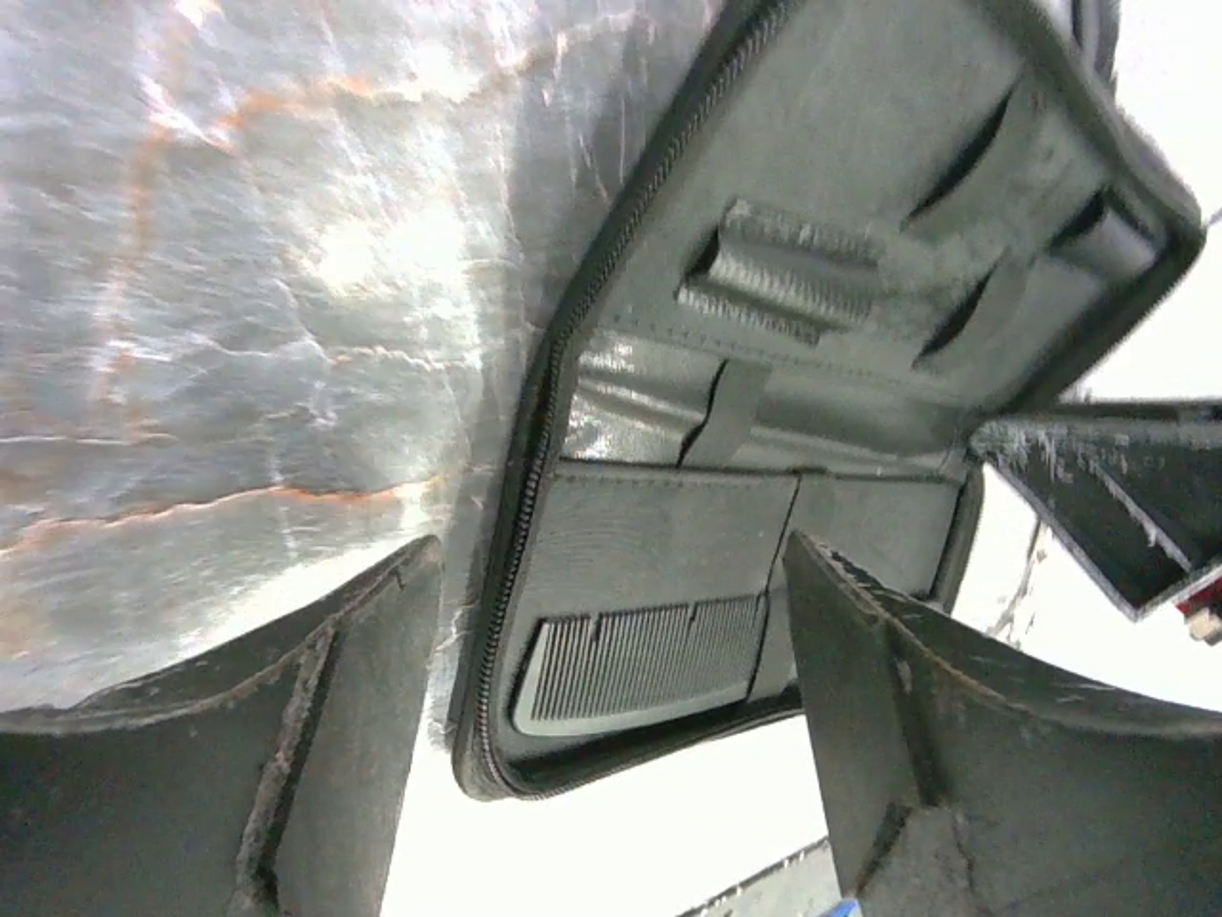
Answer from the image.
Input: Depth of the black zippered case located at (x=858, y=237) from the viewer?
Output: Roughly 17.5 centimetres.
